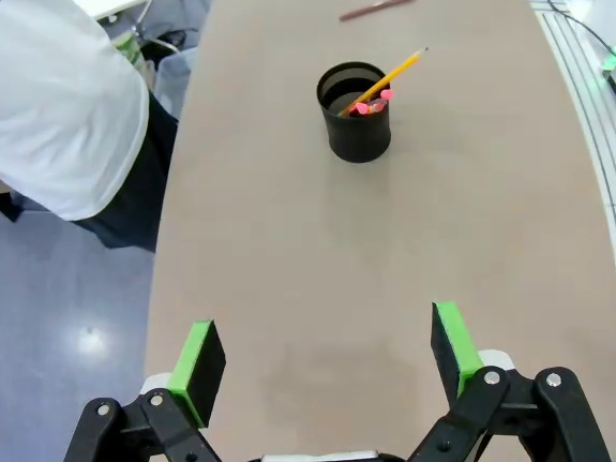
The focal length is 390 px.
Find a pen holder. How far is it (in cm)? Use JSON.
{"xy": [357, 137], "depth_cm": 43.9}
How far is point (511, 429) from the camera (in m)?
0.090
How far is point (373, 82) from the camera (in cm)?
43.9
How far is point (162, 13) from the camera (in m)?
2.173
